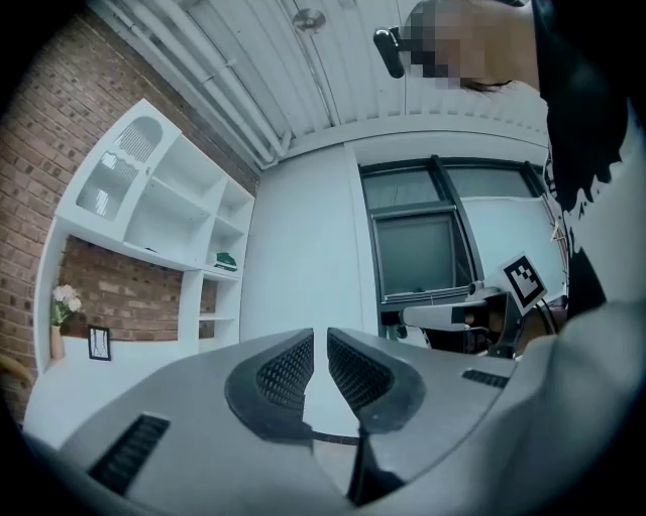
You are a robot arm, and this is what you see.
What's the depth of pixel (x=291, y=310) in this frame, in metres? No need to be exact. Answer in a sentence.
Pixel (x=291, y=310) sits about 1.1 metres away.
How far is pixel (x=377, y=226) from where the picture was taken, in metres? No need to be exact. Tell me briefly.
About 1.5 metres.
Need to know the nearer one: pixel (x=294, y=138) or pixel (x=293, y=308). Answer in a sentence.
Pixel (x=293, y=308) is in front.
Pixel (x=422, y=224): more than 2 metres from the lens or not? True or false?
false
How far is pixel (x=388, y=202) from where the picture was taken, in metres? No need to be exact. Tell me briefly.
Estimated at 1.5 metres.
